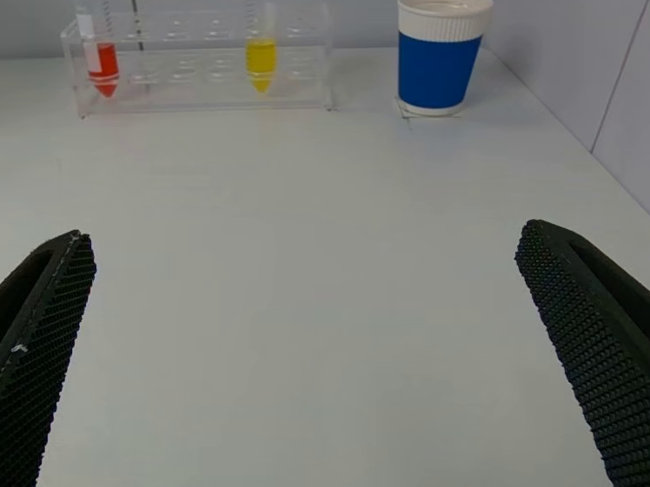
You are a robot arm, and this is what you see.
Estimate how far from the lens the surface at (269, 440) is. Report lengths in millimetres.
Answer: 242mm
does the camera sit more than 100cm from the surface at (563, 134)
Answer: no
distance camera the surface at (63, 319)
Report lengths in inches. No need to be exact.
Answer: 4in
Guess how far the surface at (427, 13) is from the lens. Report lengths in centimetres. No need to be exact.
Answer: 46cm
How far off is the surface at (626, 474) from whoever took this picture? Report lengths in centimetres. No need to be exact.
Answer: 9cm
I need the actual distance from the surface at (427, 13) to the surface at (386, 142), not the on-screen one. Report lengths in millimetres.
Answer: 104mm
